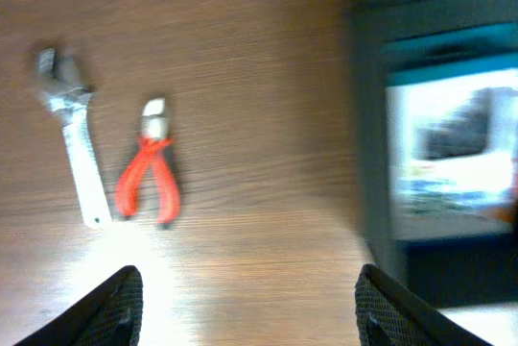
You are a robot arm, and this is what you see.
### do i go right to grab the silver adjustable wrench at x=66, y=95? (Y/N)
N

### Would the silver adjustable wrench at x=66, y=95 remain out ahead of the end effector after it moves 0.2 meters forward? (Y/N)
N

